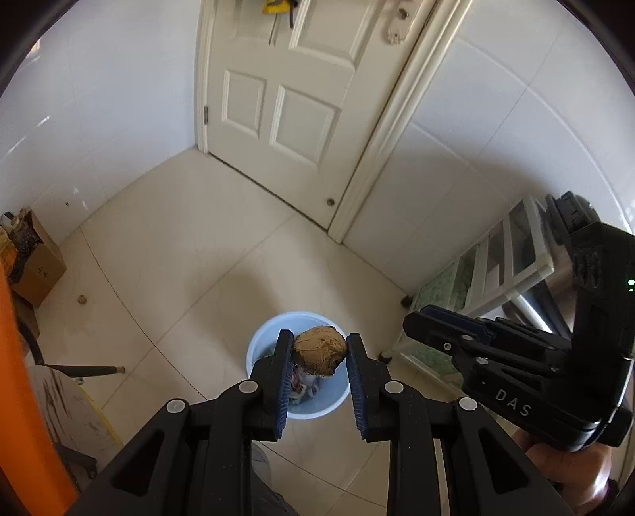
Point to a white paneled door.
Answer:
(285, 91)

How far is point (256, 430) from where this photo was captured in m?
0.061

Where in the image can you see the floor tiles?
[190, 238]
